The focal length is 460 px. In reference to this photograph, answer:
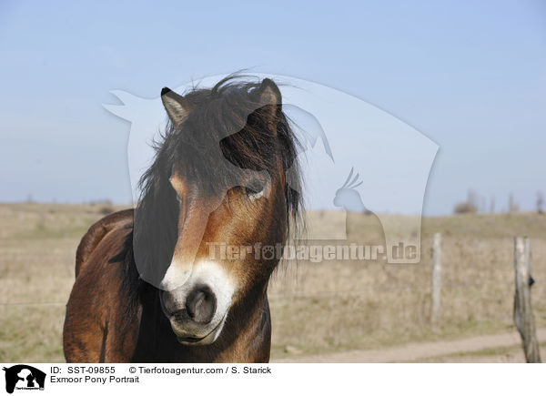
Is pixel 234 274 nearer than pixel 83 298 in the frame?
Yes

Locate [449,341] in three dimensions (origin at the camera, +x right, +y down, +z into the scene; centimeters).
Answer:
(327, 266, 842)

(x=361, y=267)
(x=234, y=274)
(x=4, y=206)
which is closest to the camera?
(x=234, y=274)

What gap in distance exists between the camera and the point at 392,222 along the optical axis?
15.4 ft

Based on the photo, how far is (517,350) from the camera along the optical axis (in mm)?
7766

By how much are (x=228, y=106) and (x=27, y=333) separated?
6.68 meters

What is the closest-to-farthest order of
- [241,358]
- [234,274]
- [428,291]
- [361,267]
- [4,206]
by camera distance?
1. [234,274]
2. [241,358]
3. [428,291]
4. [361,267]
5. [4,206]

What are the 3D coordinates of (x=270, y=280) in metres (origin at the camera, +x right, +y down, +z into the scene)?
(-0.02, 0.58, 3.21)

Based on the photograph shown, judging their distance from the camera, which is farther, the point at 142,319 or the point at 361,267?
the point at 361,267

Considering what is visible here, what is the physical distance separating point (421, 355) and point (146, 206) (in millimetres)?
6290

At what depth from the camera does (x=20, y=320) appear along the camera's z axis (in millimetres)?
7781

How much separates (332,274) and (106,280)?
10.5m

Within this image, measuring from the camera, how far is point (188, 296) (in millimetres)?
2049

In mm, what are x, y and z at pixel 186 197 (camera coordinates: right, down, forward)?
(-442, -5, 2316)

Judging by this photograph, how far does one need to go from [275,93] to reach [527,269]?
645cm

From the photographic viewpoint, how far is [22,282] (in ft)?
33.8

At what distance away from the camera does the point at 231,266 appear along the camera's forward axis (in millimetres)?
2279

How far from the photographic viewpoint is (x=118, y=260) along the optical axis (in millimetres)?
3209

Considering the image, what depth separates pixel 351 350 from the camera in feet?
25.5

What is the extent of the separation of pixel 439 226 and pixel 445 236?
3523 mm

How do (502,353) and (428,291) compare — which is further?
(428,291)

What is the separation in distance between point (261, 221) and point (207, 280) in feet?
1.66

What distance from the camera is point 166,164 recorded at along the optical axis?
101 inches
